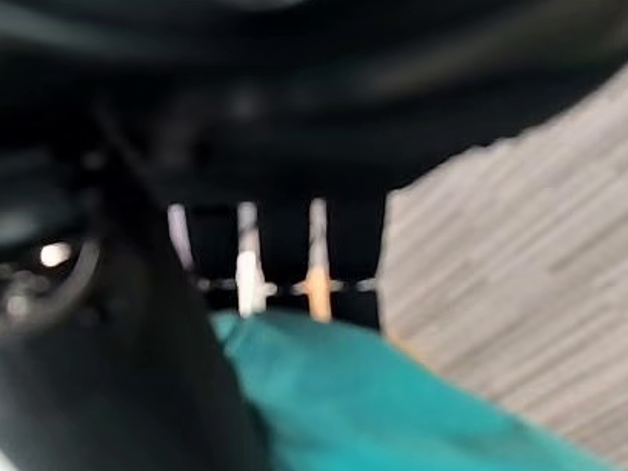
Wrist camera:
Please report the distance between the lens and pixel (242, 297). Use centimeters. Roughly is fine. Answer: 13
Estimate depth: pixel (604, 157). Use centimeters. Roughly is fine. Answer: 104
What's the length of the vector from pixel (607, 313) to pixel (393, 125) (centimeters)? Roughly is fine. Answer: 89
